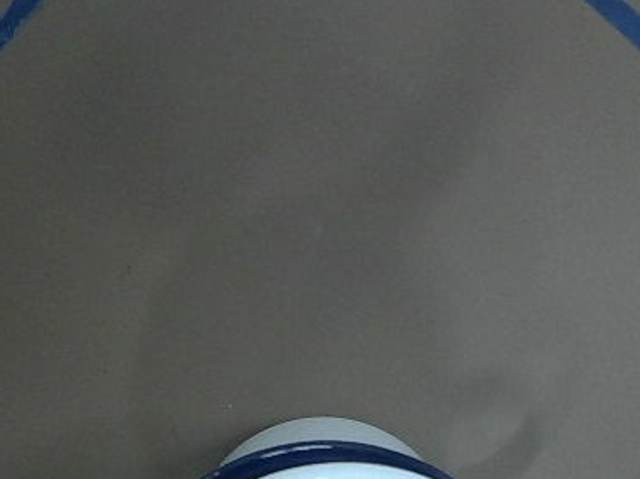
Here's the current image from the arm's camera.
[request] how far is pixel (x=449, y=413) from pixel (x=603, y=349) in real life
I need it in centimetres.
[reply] About 6.0 centimetres, straight-line.
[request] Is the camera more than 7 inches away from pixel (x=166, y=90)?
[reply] Yes
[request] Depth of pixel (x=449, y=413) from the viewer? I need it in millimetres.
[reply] Somewhere near 282 millimetres.
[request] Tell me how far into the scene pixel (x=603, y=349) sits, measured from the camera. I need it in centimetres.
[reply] 28.5 centimetres, roughly.
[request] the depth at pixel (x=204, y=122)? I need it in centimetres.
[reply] Roughly 29.3 centimetres.
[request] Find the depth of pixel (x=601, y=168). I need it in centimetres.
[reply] Looks like 29.2 centimetres.
